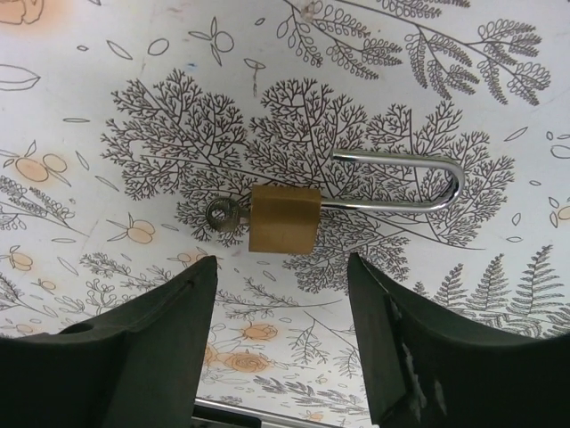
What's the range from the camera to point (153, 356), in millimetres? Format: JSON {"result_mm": 78}
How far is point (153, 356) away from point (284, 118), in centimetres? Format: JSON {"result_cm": 8.2}
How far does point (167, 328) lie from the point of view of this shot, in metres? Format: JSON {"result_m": 0.086}
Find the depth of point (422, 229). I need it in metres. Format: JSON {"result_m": 0.150}
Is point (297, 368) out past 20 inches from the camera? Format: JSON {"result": false}
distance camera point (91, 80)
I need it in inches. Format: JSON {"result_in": 4.4}
